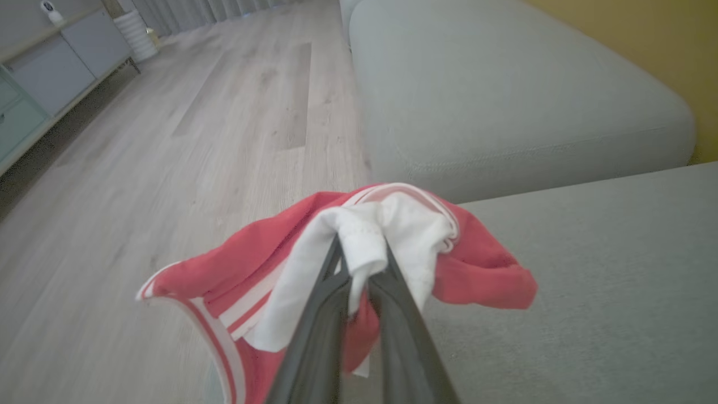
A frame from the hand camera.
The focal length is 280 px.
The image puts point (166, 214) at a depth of 1029 mm.
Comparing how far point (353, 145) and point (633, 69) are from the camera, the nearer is point (633, 69).
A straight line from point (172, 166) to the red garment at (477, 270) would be 1439 mm long.
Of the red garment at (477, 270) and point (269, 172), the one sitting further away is point (269, 172).
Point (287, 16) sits 2627 mm from the camera.
